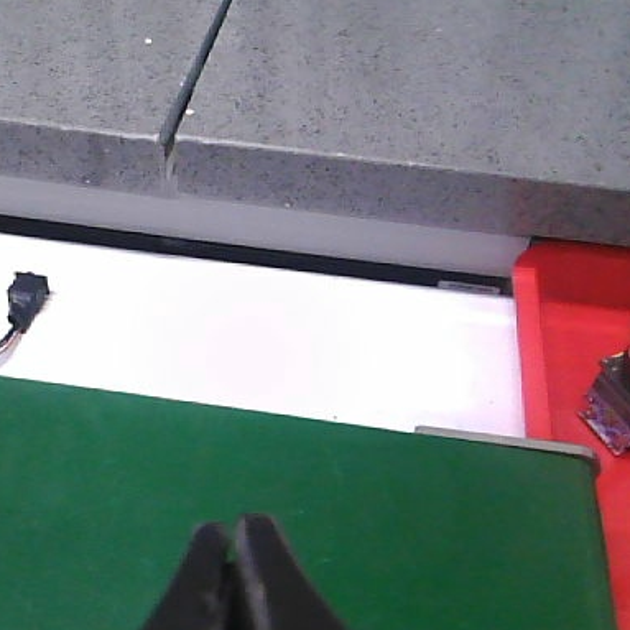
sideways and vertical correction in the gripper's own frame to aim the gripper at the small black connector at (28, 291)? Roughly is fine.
Left 13 cm, down 6 cm.
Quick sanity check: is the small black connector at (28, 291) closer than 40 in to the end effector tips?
Yes.
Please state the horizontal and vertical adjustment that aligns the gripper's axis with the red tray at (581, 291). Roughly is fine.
Right 21 cm, down 6 cm.
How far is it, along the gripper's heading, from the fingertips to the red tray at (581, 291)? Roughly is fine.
About 38 cm.
